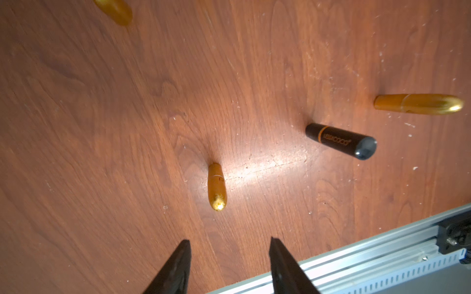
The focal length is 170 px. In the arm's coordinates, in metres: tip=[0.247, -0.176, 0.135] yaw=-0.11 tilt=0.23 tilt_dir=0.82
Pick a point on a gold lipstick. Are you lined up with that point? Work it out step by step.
Gold lipstick: pixel (216, 187)
Where the gripper would land: (222, 183)
Error right in the image ~ -0.006 m
Error up in the image ~ -0.002 m
Image right, in the arm's axes = (cos(yaw), sin(yaw)) = (cos(-0.11), sin(-0.11)) = (0.994, -0.110)
Image up, in the arm's axes = (-sin(yaw), cos(yaw)) = (0.110, 0.994)
Move = error right * image right + error up * image up = -0.006 * (0.994, -0.110) + (-0.002) * (0.110, 0.994) = (-0.006, -0.001) m
Target = tip + move = (0.247, -0.176) + (-0.006, -0.001) = (0.241, -0.177) m
Distance to move = sqrt((-0.006)**2 + (-0.001)**2) = 0.006 m
Lined up (within 0.02 m)? 0.006 < 0.02, so yes
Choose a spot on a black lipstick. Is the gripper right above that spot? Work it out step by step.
Black lipstick: pixel (341, 140)
Where the gripper would land: (222, 183)
Error right in the image ~ 0.113 m
Error up in the image ~ 0.040 m
Image right, in the arm's axes = (cos(yaw), sin(yaw)) = (cos(-0.11), sin(-0.11)) = (0.994, -0.110)
Image up, in the arm's axes = (-sin(yaw), cos(yaw)) = (0.110, 0.994)
Move = error right * image right + error up * image up = 0.113 * (0.994, -0.110) + 0.040 * (0.110, 0.994) = (0.117, 0.027) m
Target = tip + move = (0.247, -0.176) + (0.117, 0.027) = (0.364, -0.149) m
Distance to move = sqrt(0.117**2 + 0.027**2) = 0.120 m
Lined up (within 0.02 m)? 0.120 >= 0.02, so no
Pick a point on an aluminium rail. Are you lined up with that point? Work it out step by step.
Aluminium rail: pixel (382, 244)
Where the gripper would land: (222, 183)
Error right in the image ~ 0.289 m
Error up in the image ~ -0.160 m
Image right, in the arm's axes = (cos(yaw), sin(yaw)) = (cos(-0.11), sin(-0.11)) = (0.994, -0.110)
Image up, in the arm's axes = (-sin(yaw), cos(yaw)) = (0.110, 0.994)
Move = error right * image right + error up * image up = 0.289 * (0.994, -0.110) + (-0.160) * (0.110, 0.994) = (0.270, -0.191) m
Target = tip + move = (0.247, -0.176) + (0.270, -0.191) = (0.517, -0.367) m
Distance to move = sqrt(0.270**2 + (-0.191)**2) = 0.331 m
Lined up (within 0.02 m)? 0.331 >= 0.02, so no
